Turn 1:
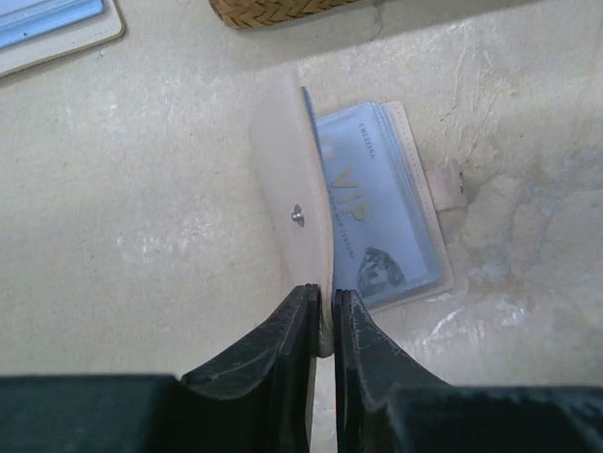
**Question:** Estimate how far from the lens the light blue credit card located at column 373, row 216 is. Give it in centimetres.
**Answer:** 21.3

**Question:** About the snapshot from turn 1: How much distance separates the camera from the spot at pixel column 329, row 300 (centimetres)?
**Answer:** 13.6

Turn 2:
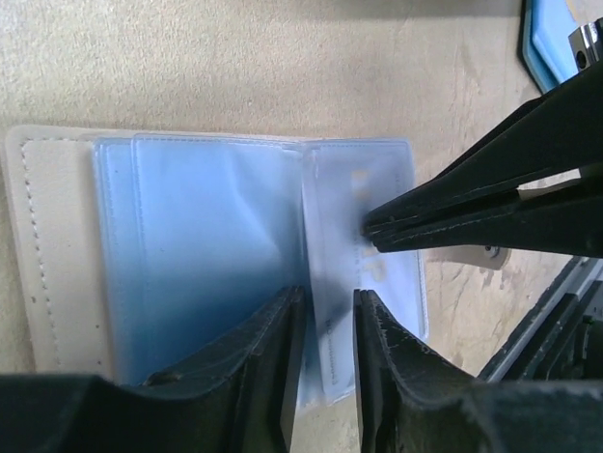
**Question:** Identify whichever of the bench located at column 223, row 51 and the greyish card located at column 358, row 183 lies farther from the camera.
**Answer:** greyish card

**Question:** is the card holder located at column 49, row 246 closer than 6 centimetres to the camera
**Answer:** nope

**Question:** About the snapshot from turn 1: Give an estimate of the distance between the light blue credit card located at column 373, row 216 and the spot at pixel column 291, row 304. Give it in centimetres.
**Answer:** 10.4

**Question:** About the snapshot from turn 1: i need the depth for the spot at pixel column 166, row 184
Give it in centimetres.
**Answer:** 23.4

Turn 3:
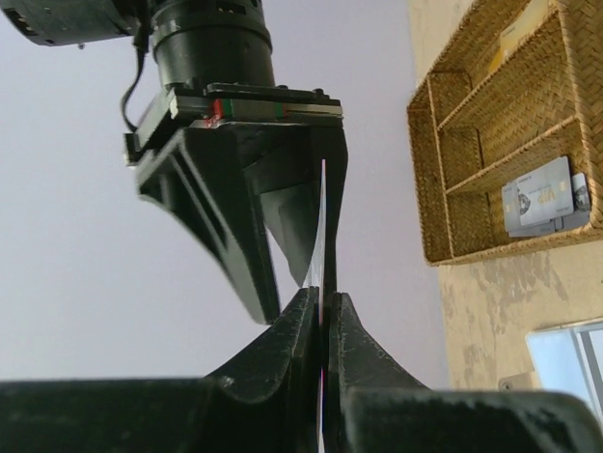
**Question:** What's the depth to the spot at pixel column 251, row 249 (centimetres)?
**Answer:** 17.2

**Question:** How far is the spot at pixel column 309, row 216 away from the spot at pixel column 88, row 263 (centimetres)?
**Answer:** 60.8

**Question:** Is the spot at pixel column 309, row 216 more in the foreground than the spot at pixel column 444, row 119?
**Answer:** yep

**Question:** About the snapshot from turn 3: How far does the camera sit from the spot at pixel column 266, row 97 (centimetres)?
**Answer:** 18.4

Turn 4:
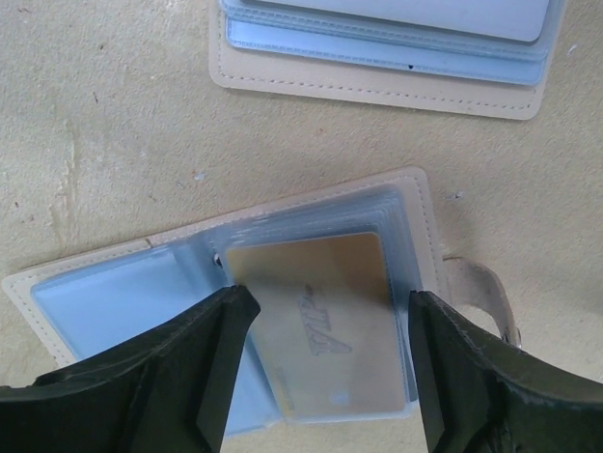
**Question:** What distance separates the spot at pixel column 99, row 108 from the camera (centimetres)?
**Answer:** 14.1

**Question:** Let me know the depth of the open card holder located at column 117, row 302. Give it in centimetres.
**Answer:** 16.3

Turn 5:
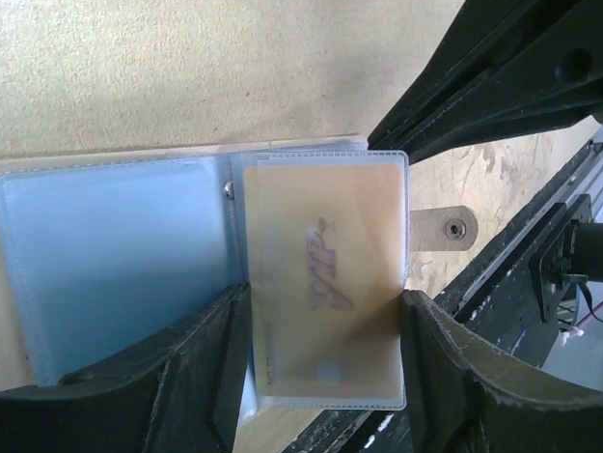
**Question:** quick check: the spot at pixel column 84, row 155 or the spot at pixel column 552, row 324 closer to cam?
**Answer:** spot at pixel column 84, row 155

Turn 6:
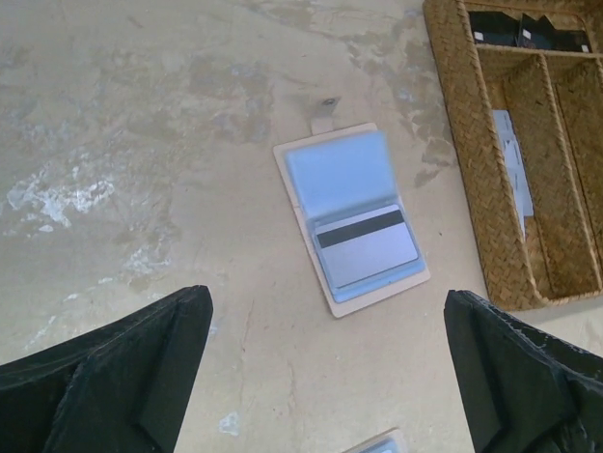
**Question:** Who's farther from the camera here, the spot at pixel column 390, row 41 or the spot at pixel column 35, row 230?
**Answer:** spot at pixel column 390, row 41

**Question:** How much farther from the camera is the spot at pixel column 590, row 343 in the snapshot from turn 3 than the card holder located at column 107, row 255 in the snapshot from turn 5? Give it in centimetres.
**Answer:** 21.4

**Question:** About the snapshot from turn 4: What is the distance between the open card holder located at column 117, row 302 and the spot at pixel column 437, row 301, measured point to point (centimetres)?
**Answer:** 11.7

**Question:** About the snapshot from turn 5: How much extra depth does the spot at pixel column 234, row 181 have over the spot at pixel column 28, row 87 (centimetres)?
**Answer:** 3.4

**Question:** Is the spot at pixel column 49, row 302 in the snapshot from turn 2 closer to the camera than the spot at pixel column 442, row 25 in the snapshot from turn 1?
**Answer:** yep

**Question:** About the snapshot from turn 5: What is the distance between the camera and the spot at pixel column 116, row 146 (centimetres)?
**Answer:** 12.9

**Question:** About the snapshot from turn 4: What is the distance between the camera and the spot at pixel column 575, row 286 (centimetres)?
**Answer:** 16.0

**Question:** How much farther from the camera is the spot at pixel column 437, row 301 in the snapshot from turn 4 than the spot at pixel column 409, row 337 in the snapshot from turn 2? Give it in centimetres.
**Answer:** 2.6

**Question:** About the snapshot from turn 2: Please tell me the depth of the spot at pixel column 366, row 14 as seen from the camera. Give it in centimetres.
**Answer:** 18.3

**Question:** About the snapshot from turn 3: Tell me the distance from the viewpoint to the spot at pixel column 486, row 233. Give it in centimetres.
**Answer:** 50.5

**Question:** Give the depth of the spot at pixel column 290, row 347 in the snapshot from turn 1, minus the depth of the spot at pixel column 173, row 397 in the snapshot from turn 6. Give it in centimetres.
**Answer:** -3.0

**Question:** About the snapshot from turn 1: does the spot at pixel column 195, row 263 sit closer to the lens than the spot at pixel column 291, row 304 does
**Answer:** nope

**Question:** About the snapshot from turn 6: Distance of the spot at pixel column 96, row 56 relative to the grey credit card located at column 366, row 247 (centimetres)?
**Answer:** 27.3

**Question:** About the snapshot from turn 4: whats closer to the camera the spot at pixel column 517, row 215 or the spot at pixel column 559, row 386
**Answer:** spot at pixel column 559, row 386

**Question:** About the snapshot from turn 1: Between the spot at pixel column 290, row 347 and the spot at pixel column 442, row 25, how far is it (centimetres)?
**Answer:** 19.8

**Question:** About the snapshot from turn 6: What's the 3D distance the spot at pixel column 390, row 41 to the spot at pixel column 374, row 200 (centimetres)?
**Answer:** 18.1

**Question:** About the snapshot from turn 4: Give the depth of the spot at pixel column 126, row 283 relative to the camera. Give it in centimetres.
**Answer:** 16.0

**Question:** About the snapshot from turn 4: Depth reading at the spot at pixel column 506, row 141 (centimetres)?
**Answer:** 13.6

